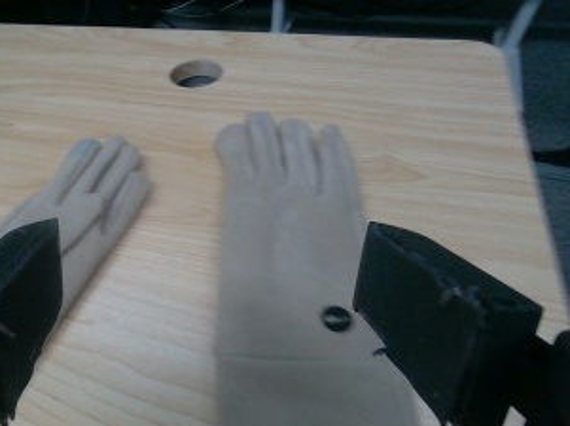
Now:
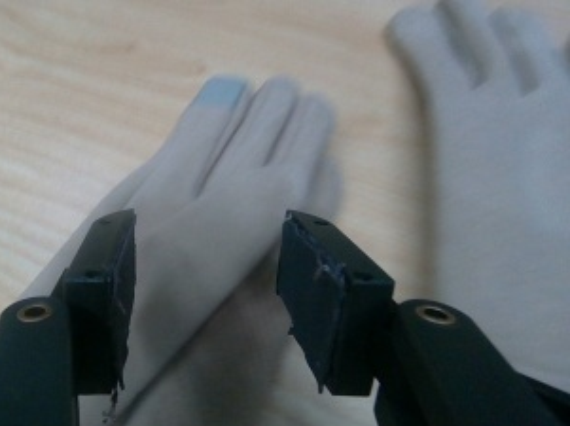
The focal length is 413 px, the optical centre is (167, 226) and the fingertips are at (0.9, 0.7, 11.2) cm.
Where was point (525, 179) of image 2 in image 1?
[273, 243]
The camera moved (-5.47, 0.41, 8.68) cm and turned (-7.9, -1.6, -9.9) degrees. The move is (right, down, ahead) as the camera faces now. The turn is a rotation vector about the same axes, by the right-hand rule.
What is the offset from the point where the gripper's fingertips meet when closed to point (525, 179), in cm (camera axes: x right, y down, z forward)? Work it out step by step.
In image 1: (273, 243)
Lens distortion: small
Without the rotation = (273, 243) rotated by (7.9, 1.6, 9.9) degrees = (286, 205)
Disparity in x = 286 − 525 = -239 px
Pixels from centre = 286 − 167 = 119 px
Depth = (focal length × move right − pixels from centre × move ahead) ÷ disparity = (413 × (-5.47) − 119 × 8.68) ÷ (-239) = (-2259.11 − 1032.92) ÷ (-239) = -3292.03 ÷ (-239) = 13.8 cm
Right of the camera = (x − centre x) × depth ÷ focal length = (525 − 167) × 13.8 ÷ 413 = 12.0 cm
Down from the camera = (y − centre y) × depth ÷ focal length = (179 − 226) × 13.8 ÷ 413 = -1.6 cm
Offset = (right, down, depth) − fingertips = (12.0, -1.6, 13.8) − (0.9, 0.7, 11.2) = (11.1, -2.3, 2.6) cm
Between the fingers? no
